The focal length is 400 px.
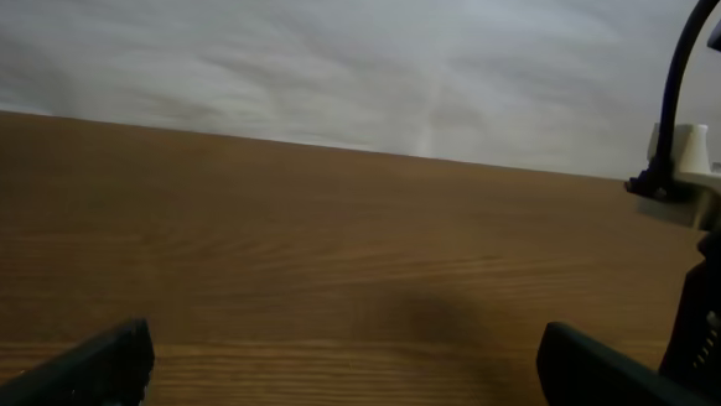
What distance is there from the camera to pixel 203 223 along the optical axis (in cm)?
41.5

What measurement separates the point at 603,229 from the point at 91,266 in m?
0.64

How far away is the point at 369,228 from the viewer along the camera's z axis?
472 mm

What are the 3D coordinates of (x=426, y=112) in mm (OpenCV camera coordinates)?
(106, -147, 654)

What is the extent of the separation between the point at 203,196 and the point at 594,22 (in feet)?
2.04

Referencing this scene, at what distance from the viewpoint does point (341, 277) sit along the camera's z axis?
1.268 ft

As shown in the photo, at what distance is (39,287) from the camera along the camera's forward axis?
30.2 cm

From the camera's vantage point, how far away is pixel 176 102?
0.58m

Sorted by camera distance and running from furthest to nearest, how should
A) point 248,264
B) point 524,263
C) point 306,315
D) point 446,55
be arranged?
point 446,55, point 524,263, point 248,264, point 306,315

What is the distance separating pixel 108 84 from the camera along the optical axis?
0.55m

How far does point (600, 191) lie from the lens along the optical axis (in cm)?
71.9

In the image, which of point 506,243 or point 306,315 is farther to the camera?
point 506,243

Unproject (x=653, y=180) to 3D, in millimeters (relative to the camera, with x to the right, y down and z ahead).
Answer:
(163, -13, 230)

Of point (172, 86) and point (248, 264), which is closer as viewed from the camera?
point (248, 264)

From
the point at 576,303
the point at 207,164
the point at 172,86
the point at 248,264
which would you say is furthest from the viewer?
the point at 172,86

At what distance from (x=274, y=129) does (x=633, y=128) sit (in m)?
0.64

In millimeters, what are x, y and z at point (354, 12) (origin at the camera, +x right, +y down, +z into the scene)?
(-8, -265, 555)

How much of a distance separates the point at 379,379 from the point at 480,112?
0.50 meters

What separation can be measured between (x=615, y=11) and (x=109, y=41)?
73.2 centimetres

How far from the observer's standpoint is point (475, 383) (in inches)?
12.24

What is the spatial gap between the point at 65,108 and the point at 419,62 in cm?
52.4

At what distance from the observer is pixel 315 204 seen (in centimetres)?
49.2

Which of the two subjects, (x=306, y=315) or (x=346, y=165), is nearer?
(x=306, y=315)
